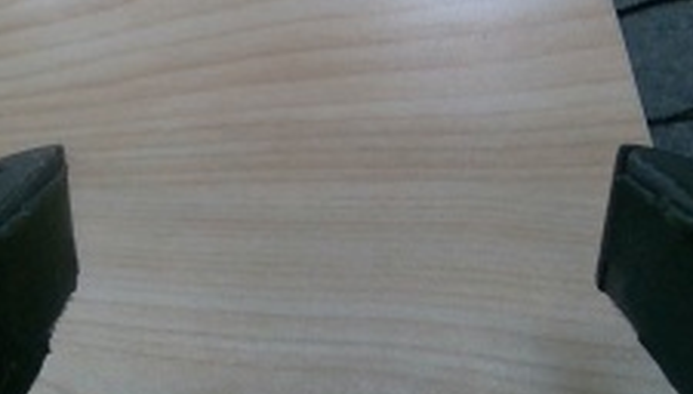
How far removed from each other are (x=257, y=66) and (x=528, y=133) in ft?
0.219

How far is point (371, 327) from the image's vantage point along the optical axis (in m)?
0.125

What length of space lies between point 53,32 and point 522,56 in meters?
0.127

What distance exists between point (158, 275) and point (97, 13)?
9.1cm

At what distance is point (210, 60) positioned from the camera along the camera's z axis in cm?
16.8

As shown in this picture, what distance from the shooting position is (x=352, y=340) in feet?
0.407

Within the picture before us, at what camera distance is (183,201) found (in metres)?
0.144

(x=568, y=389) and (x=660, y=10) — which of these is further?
(x=660, y=10)

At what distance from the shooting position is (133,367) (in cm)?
12.3

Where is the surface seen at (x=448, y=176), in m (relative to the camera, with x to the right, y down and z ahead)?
(0.021, -0.004, 0.142)

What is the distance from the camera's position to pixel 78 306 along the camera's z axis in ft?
0.431

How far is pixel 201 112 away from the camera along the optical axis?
0.519 feet

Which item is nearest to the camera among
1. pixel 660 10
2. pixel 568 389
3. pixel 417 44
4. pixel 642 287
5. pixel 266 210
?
pixel 642 287

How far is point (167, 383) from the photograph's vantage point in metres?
0.121

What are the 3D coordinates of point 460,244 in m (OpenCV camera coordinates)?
(0.022, 0.009, 0.133)

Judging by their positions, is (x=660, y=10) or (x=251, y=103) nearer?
(x=251, y=103)

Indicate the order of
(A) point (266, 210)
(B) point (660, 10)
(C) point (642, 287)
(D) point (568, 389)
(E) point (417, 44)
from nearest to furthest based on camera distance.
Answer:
(C) point (642, 287) → (D) point (568, 389) → (A) point (266, 210) → (E) point (417, 44) → (B) point (660, 10)

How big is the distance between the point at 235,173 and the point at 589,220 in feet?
0.239

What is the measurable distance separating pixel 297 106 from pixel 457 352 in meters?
0.067

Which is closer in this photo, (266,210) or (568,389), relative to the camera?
(568,389)

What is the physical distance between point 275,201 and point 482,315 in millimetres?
47

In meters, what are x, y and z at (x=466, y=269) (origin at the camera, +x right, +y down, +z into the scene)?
(0.022, 0.013, 0.130)

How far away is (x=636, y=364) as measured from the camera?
119mm
